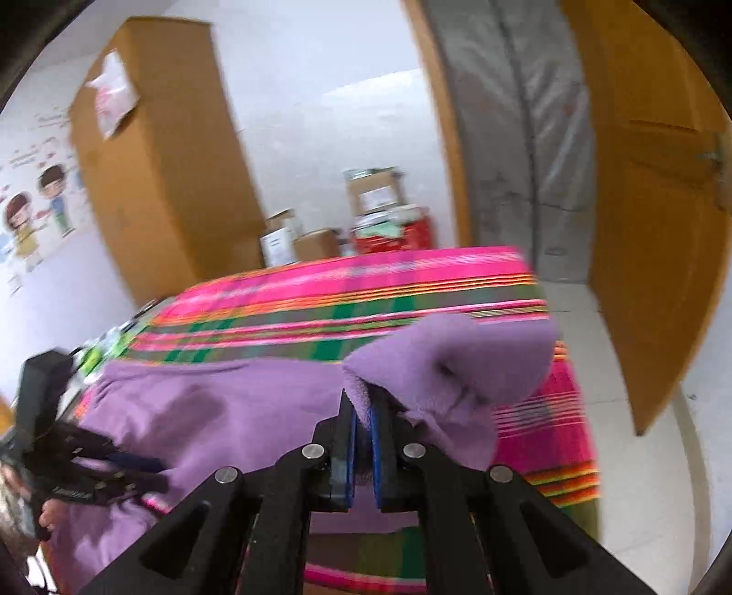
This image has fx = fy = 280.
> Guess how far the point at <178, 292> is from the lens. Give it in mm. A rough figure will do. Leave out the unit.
1081
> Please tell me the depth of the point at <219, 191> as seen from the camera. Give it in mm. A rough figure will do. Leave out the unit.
1065
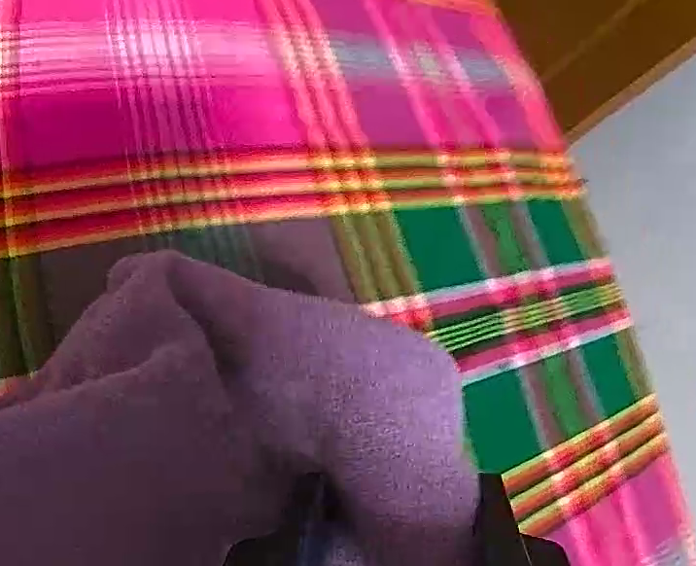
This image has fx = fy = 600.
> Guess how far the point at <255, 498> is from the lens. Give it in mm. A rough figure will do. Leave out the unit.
128
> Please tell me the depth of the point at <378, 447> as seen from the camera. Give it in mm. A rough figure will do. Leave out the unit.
117
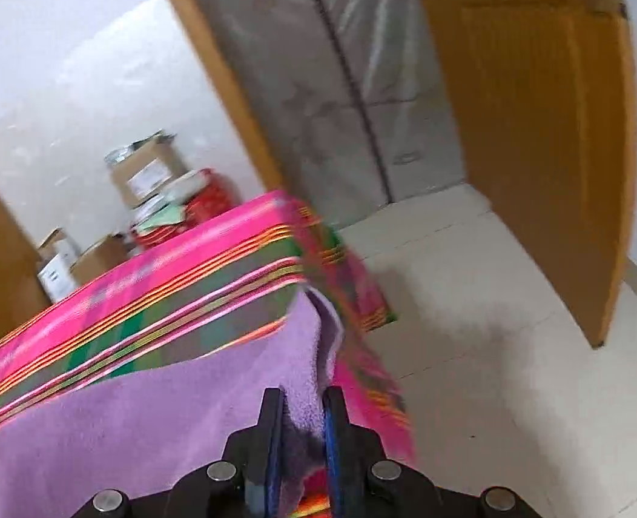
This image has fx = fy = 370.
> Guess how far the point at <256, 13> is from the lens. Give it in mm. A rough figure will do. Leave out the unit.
1174
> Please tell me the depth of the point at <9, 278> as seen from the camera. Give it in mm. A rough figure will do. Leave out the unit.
1014
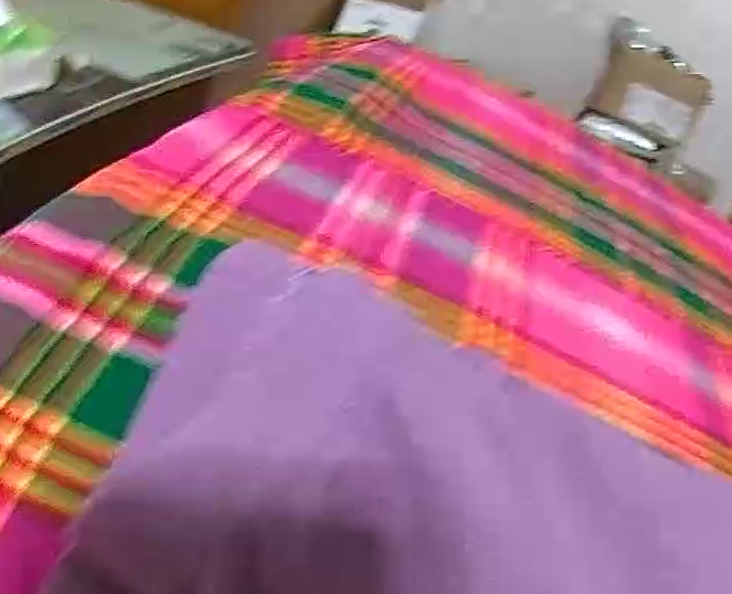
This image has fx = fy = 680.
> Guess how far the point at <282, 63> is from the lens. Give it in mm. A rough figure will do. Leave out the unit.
657
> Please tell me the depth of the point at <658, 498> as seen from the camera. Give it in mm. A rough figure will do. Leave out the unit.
205
